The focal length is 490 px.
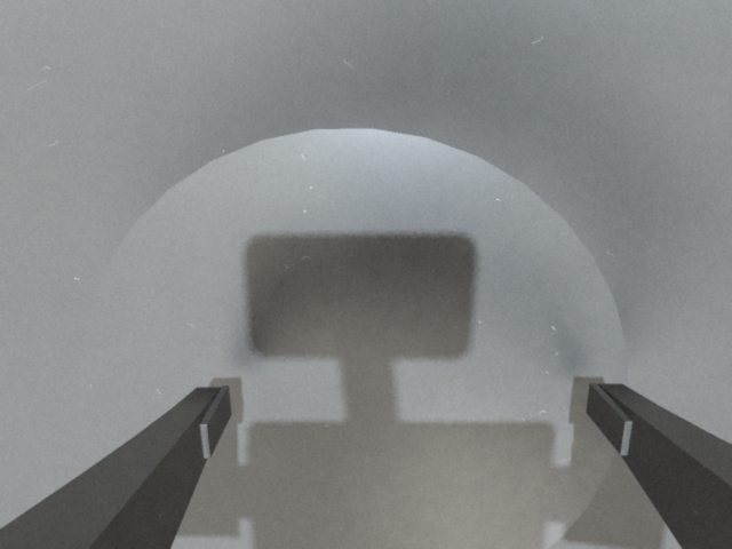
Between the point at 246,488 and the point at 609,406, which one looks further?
the point at 246,488

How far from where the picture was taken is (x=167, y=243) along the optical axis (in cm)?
12.8

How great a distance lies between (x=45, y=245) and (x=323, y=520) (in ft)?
0.365

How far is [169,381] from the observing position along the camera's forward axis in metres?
0.139

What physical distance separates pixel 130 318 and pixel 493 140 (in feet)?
0.348

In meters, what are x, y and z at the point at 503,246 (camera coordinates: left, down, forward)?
(-0.035, -0.007, 0.124)

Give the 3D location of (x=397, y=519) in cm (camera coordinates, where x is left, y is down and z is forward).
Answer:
(-1.0, 7.5, 15.0)

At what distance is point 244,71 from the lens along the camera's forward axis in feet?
0.363

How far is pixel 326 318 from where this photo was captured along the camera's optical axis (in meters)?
0.132

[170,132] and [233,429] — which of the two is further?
[233,429]

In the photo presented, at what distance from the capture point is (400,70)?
11.0 cm

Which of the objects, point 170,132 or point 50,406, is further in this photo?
point 50,406

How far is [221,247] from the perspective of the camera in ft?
0.418

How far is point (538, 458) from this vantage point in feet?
0.464

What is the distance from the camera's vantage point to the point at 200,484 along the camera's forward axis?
149 mm

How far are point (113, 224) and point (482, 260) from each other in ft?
0.312
